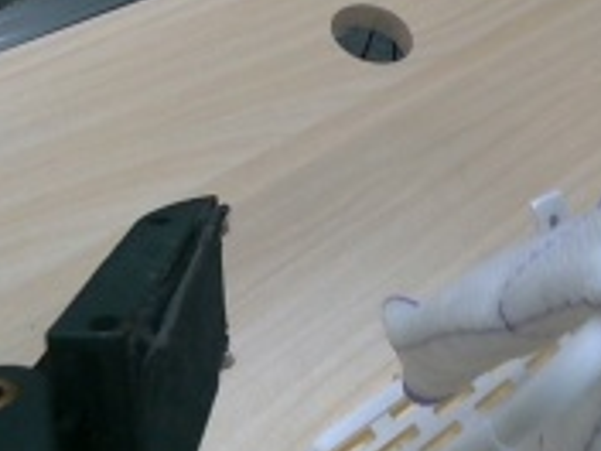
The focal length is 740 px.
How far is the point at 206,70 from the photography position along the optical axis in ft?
1.278

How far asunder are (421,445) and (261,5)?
0.856 ft

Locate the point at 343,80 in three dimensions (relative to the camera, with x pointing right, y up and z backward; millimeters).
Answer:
(24, 80, -402)

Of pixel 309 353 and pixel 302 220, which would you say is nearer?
pixel 309 353

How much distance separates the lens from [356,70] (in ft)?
1.340

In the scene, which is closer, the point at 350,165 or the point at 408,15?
the point at 350,165

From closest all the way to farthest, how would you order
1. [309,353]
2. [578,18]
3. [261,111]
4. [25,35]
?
[309,353]
[261,111]
[578,18]
[25,35]

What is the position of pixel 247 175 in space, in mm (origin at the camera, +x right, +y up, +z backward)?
(-24, 24, -357)

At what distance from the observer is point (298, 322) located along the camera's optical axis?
0.320 meters

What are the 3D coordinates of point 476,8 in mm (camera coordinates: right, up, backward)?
(112, 138, -456)

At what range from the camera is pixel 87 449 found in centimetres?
7.2

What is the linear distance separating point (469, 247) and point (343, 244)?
0.063 meters

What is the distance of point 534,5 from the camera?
46.9 centimetres

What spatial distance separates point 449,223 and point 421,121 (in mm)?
65

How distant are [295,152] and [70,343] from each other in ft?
0.997

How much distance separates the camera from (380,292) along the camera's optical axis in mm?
335

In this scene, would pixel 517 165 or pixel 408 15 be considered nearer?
pixel 517 165

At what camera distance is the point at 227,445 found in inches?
11.31

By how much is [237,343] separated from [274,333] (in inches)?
0.64

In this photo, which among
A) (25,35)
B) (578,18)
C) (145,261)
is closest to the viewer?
(145,261)

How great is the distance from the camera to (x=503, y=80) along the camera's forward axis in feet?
1.394

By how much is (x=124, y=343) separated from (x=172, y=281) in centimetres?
1.4

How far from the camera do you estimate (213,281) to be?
0.313 ft
